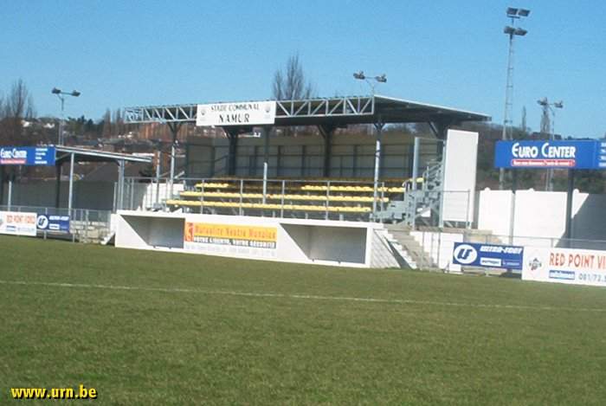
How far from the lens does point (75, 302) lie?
15.5 m

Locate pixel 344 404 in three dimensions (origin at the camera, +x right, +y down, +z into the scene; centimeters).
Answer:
(41, 202, 913)

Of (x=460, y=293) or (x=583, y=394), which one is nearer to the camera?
(x=583, y=394)

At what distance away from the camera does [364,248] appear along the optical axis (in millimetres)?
40062

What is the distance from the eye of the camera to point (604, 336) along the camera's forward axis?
16234 millimetres

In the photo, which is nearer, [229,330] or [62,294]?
[229,330]

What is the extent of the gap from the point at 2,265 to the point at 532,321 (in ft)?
44.5

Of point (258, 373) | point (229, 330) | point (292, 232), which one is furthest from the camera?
point (292, 232)

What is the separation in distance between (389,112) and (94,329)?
32.1 metres

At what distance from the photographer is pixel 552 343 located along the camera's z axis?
1484cm

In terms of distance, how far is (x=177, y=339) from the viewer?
12266 millimetres

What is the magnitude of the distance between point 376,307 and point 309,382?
8.67 meters

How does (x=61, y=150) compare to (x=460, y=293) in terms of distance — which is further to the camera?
(x=61, y=150)

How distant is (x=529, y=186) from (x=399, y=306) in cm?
5456

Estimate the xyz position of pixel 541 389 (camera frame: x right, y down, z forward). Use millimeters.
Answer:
(2796, 2192, 10711)

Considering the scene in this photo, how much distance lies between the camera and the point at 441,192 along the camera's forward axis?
40.0 m

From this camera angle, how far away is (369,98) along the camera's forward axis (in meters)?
39.5

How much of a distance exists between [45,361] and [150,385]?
59.8 inches

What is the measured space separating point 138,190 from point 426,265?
21.0 m

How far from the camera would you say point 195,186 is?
2003 inches

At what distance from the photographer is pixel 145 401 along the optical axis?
8.62m

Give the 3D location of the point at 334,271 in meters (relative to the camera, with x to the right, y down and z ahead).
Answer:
(1.14, 2.47, 32.97)

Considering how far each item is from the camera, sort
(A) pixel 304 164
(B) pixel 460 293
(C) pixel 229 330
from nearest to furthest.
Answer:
(C) pixel 229 330 → (B) pixel 460 293 → (A) pixel 304 164
